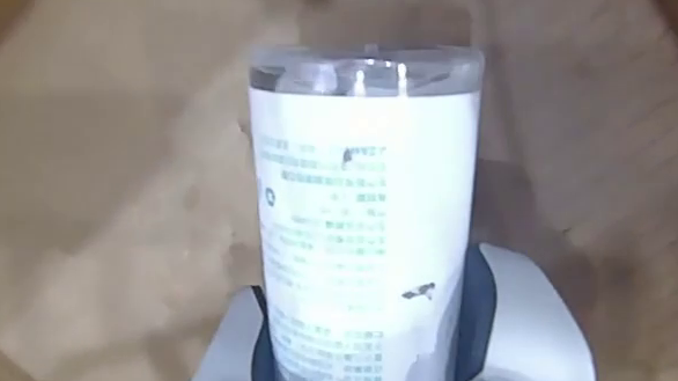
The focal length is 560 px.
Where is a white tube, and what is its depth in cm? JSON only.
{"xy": [359, 258], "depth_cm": 8.9}
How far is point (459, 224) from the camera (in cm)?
9.7
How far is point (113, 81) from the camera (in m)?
0.137
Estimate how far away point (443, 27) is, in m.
0.130
